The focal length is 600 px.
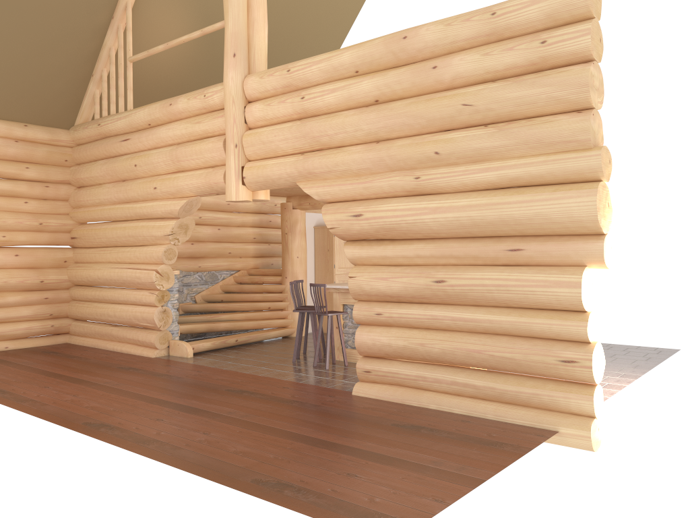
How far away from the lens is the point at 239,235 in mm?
13485

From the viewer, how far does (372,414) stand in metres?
6.61

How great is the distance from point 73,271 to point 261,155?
5.71 meters

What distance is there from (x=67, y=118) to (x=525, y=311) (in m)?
10.2

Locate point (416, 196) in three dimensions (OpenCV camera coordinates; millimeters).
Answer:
(857, -744, 7137)

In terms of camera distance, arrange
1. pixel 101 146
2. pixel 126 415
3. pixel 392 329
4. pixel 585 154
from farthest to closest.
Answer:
pixel 101 146, pixel 392 329, pixel 126 415, pixel 585 154

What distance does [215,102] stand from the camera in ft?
31.0

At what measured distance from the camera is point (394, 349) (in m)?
7.22

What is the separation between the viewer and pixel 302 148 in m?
8.28

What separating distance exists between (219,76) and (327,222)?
24.9 feet

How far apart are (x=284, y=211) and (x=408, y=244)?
20.2 ft

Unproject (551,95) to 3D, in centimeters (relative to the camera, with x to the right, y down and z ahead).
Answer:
(208, -165, 602)

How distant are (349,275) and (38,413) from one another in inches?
155

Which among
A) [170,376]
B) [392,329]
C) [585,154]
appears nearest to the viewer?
[585,154]

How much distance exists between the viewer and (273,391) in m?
7.77

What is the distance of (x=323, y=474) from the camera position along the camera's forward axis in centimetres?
483

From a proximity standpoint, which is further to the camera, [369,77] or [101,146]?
[101,146]

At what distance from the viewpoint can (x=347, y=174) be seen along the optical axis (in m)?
7.77

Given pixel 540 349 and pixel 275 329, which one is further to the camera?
pixel 275 329

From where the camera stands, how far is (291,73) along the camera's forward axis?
27.3 feet

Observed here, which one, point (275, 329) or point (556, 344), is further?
point (275, 329)

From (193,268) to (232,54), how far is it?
16.7ft

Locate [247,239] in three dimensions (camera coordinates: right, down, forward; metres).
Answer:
(-2.24, -0.44, 13.72)
